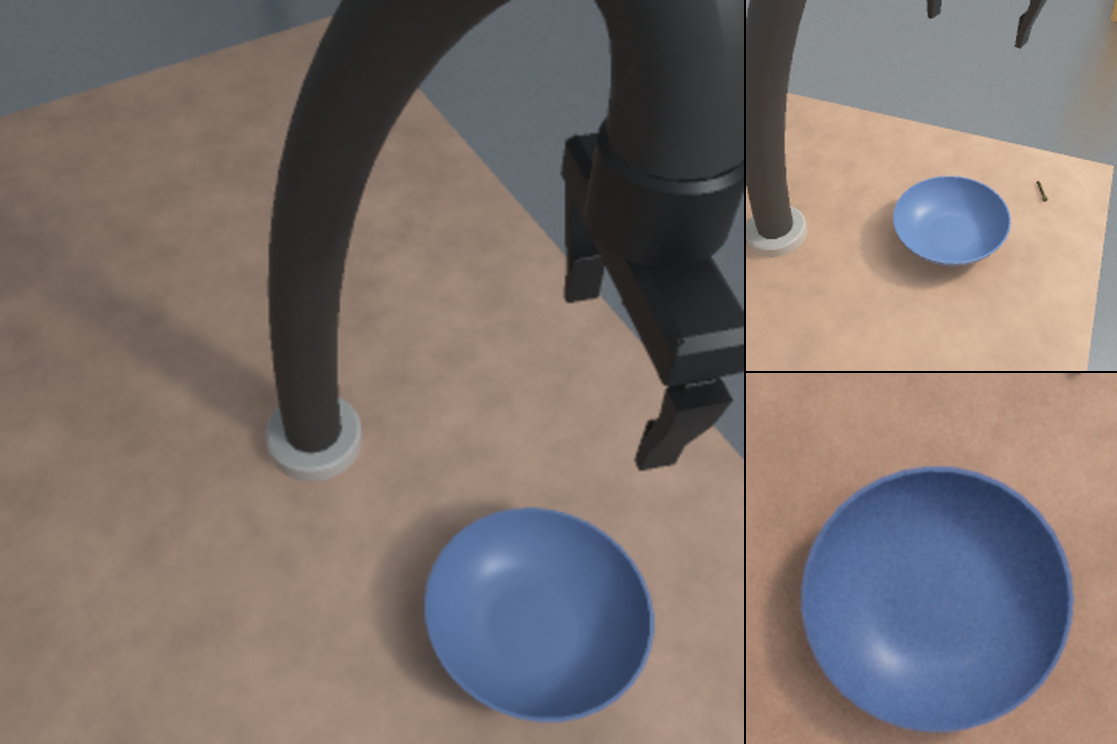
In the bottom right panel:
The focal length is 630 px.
Q1. Does the spot at pixel (x=808, y=425) sit beyond the 26 inches mark from the camera? Return a boolean.
A1. False

Q2. Does the spot at pixel (x=983, y=714) sit beyond the 10 inches mark from the camera? Return a boolean.
A2. True

Q3. Does the bowl near (x=937, y=600) sit beyond the 30 inches mark from the camera? Return a boolean.
A3. False

Q4. Does the spot at pixel (x=1017, y=561) sit beyond the 33 inches mark from the camera? Return a boolean.
A4. False

Q5. Does the spot at pixel (x=859, y=568) sit beyond the 22 inches mark from the camera? Return a boolean.
A5. False

Q6. Does the spot at pixel (x=971, y=614) sit beyond the 8.2 inches mark from the camera? Return a boolean.
A6. True

Q7. Distance, the spot at pixel (x=808, y=425) to the spot at pixel (x=1017, y=561)? Use inches. Roughly is fine. Say it as you would aloud.
A7. Seven inches.

